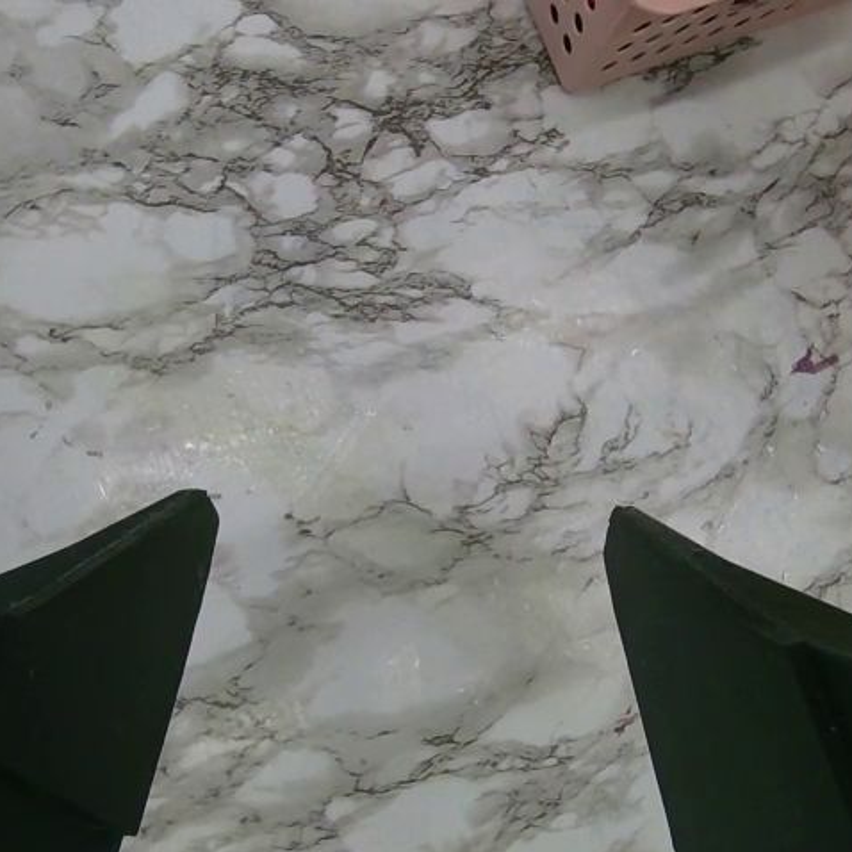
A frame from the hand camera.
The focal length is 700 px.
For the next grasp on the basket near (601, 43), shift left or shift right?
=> Right
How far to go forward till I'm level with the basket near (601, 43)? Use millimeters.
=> Approximately 232 millimeters
